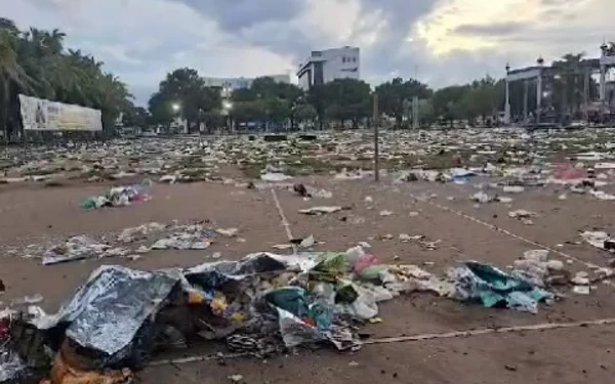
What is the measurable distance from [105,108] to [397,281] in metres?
64.7

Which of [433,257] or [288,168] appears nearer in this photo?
[433,257]

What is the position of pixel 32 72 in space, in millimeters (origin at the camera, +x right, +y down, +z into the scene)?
(-19910, -8676, 44438)

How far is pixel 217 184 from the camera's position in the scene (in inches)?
524

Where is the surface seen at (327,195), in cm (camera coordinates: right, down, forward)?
(36, 5, 1096)

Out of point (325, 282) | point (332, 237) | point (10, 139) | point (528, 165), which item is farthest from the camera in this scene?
point (10, 139)

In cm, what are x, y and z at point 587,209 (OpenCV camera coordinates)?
(384, 24, 842)

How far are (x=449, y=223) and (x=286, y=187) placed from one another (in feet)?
16.7

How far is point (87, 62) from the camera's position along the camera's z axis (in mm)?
70312

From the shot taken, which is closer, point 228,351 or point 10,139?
point 228,351

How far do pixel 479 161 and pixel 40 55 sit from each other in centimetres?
4190

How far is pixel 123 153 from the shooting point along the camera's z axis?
30.1 metres

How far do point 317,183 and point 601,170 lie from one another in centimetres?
615

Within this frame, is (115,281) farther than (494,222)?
No

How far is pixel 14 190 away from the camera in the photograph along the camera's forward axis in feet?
45.5

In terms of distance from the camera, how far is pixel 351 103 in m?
78.9

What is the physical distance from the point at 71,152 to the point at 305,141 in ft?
42.5

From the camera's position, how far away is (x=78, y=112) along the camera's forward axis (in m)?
41.7

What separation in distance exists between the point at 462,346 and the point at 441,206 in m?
5.82

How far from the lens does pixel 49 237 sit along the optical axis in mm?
7746

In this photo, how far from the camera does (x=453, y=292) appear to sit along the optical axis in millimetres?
4543

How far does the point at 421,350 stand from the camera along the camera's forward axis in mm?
3600

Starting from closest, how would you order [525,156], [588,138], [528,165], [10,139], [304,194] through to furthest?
[304,194] < [528,165] < [525,156] < [588,138] < [10,139]
